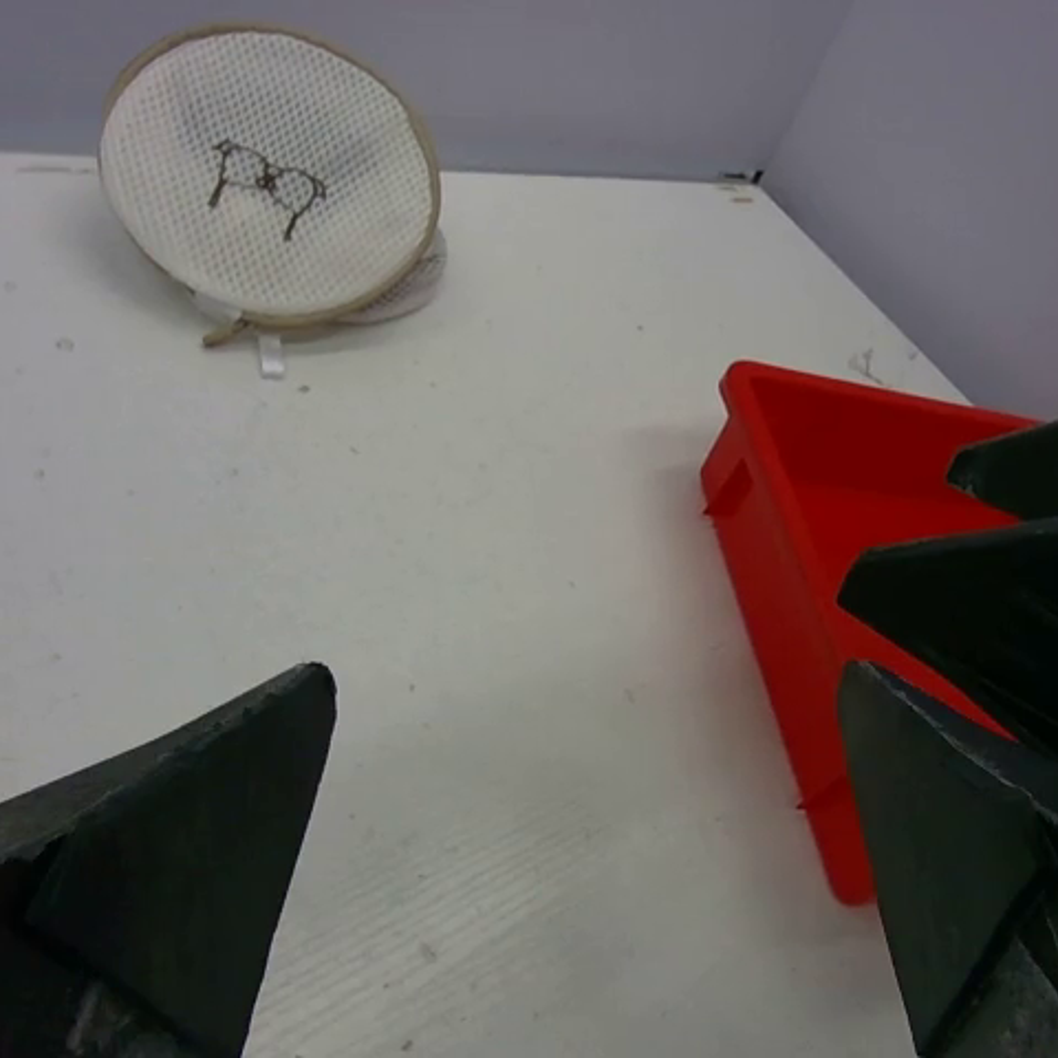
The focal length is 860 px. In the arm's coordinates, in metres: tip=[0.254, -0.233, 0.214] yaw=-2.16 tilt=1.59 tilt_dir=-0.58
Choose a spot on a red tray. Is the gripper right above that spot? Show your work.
Red tray: at (823, 468)
Spot straight below the gripper: (402, 996)
Error right in the picture ≈ 0.202 m
Error up in the picture ≈ 0.318 m
Picture right, in the arm's axes = (cos(yaw), sin(yaw)) = (cos(-2.16), sin(-2.16)) = (-0.556, -0.831)
Picture up, in the arm's axes = (-sin(yaw), cos(yaw)) = (0.831, -0.556)
Move = error right × picture right + error up × picture up = 0.202 × (-0.556, -0.831) + 0.318 × (0.831, -0.556) = (0.152, -0.345) m
New position = tip + move = (0.254, -0.233) + (0.152, -0.345) = (0.406, -0.578) m
Length of the move = √(0.152² + (-0.345)²) = 0.377 m
Lined up (within 0.02 m)? 0.377 ≥ 0.02, so no
